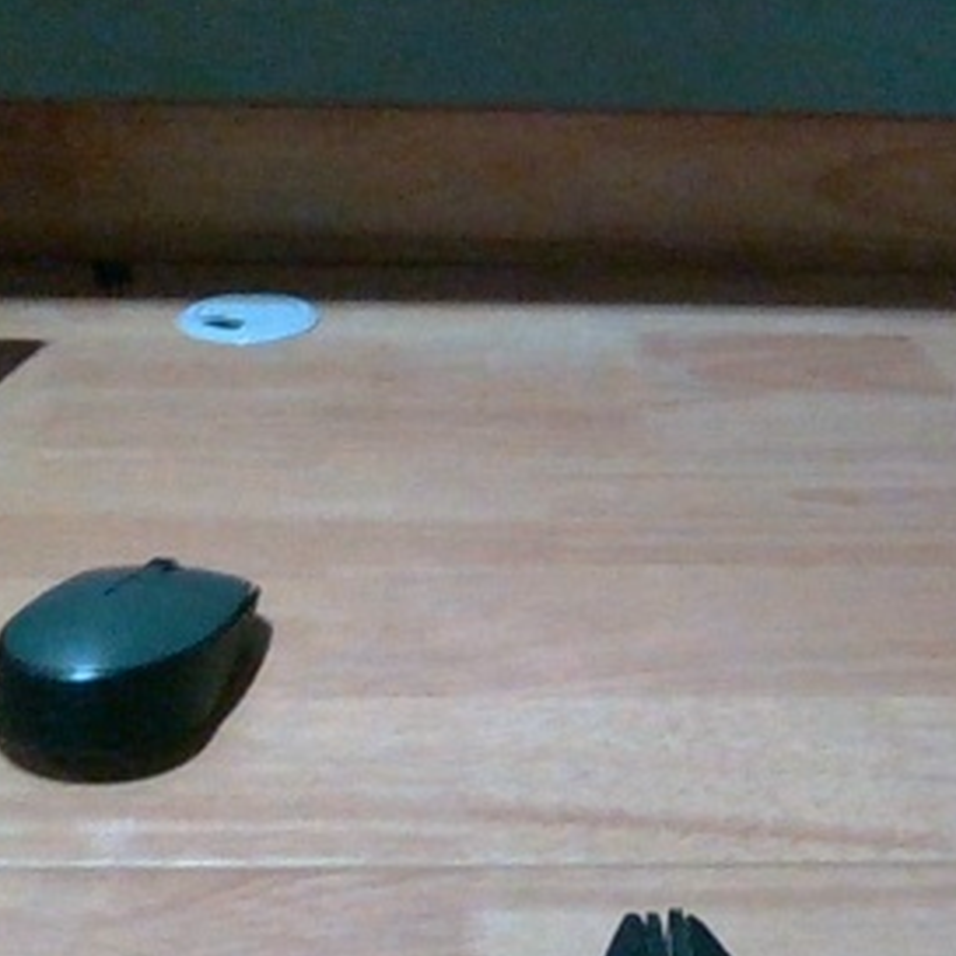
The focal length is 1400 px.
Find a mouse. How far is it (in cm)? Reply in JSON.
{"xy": [117, 670], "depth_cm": 34.9}
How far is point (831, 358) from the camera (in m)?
0.624
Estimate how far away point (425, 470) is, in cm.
52.2
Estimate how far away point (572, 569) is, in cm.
46.1
